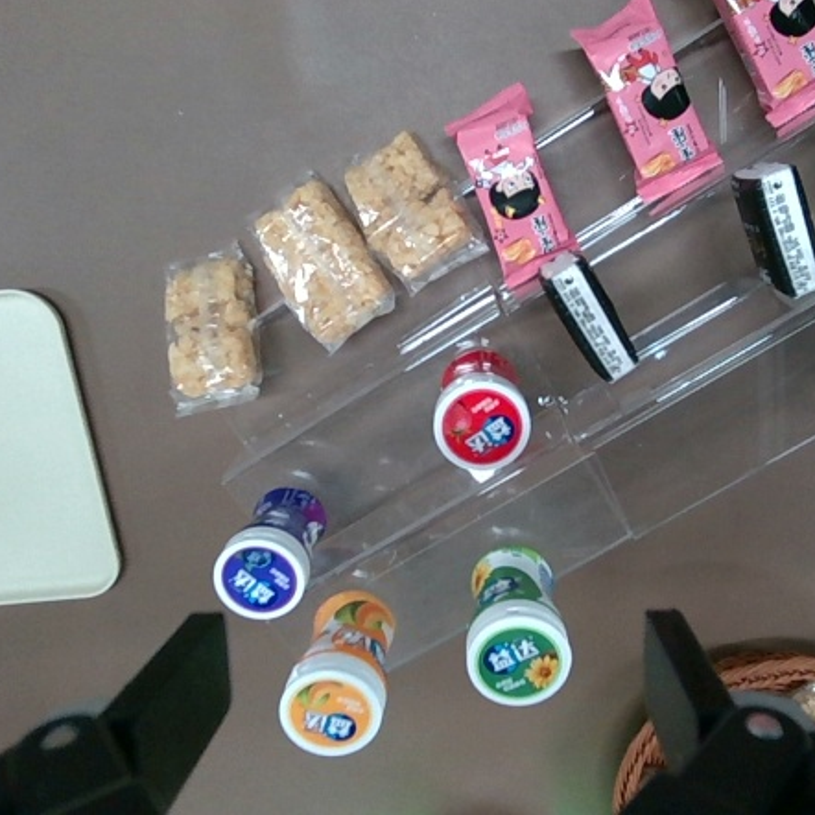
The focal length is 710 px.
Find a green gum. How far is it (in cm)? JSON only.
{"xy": [519, 648], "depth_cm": 36.7}
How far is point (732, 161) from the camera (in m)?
0.520
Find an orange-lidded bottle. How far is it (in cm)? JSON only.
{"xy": [332, 701], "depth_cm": 37.2}
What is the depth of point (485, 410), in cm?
39.8
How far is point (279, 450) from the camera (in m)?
0.583
